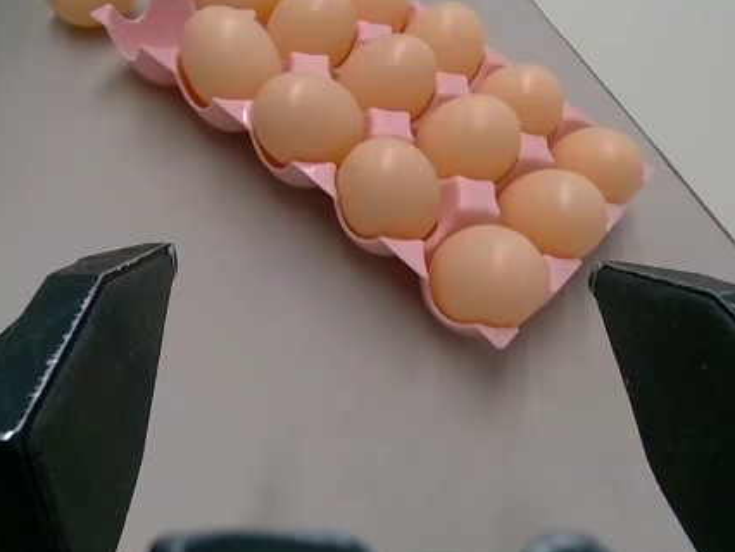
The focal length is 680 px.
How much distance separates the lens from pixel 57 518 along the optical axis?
62mm

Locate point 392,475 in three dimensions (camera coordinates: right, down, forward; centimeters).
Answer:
(0.8, 6.3, 22.2)

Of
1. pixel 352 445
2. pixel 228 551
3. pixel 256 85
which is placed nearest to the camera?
pixel 228 551

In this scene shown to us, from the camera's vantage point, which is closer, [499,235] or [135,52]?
[499,235]

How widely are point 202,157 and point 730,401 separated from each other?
0.825 feet

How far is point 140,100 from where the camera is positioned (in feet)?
0.990

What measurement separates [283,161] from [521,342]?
0.116 metres

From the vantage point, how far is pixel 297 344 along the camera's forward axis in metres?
0.243

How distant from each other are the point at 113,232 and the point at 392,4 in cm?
17.8

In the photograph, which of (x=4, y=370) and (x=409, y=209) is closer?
(x=4, y=370)

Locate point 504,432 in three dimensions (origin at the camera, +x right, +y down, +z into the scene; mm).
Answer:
(47, 53, 241)

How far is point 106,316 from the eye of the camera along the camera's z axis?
71 millimetres

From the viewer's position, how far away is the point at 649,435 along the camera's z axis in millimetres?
91

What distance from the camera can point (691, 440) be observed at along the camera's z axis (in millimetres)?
81

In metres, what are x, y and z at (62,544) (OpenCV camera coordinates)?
(-0.028, 0.025, 0.063)

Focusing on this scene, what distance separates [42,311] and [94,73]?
0.273m

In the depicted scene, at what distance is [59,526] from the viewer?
0.062 metres

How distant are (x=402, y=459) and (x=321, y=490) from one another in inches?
1.15

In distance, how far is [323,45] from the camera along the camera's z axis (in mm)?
298

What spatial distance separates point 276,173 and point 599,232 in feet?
0.423

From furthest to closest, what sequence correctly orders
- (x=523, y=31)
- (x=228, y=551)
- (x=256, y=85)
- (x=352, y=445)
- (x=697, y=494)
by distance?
(x=523, y=31), (x=256, y=85), (x=352, y=445), (x=697, y=494), (x=228, y=551)

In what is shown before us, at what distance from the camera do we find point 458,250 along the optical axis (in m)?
0.241

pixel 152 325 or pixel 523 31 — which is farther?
pixel 523 31
